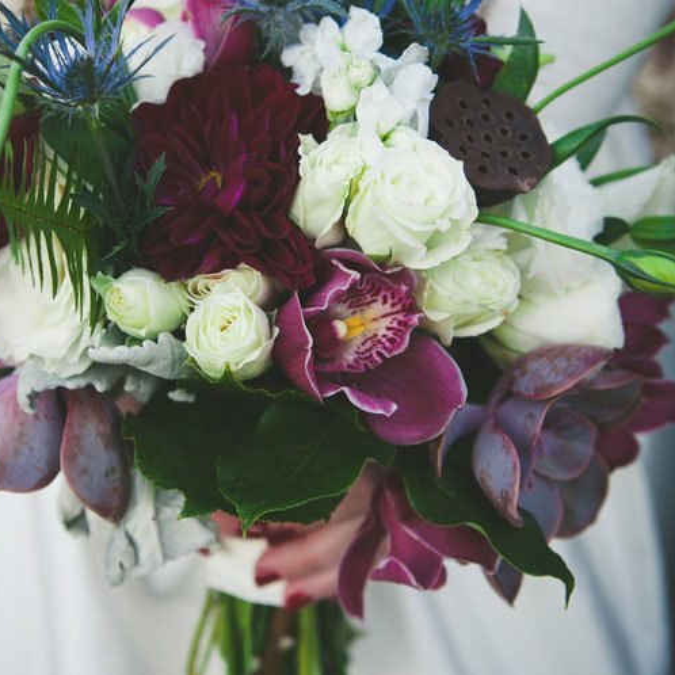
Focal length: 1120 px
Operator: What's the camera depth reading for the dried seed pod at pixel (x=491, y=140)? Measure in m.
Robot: 0.523
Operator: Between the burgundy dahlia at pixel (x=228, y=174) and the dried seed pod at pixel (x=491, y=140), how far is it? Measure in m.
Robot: 0.126
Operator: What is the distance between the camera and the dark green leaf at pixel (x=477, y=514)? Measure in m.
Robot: 0.546
